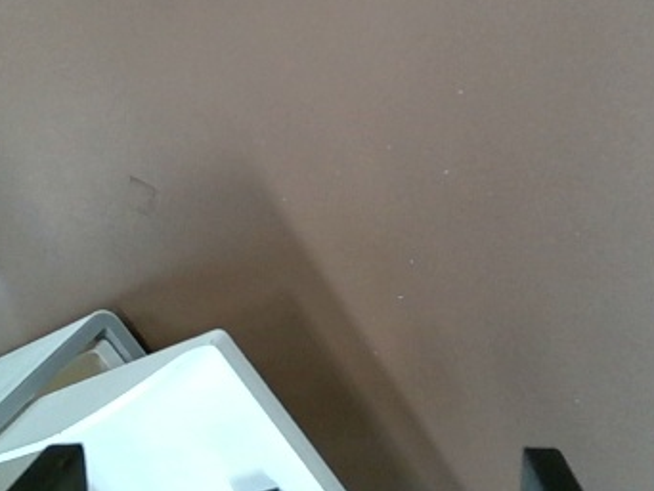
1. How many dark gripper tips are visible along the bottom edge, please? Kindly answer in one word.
Two
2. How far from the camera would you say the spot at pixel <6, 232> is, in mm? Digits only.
545
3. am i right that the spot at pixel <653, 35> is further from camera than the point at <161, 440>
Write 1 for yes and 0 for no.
0
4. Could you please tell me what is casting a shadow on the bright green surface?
The surface is brown, not green.
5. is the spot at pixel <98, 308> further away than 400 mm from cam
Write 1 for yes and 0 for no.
1
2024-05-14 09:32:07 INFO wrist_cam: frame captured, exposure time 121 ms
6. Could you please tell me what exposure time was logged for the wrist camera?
The logged exposure time was 121 ms.
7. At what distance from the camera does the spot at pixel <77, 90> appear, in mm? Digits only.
446
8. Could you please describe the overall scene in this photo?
The photo looks onto a plain brown surface with a few tiny pale specks and a thin dark hair-like mark on it. Pale, box-like objects with rounded corners sit in the lower left, with a soft shadow beside them. Two dark gripper tips show at the bottom edge.
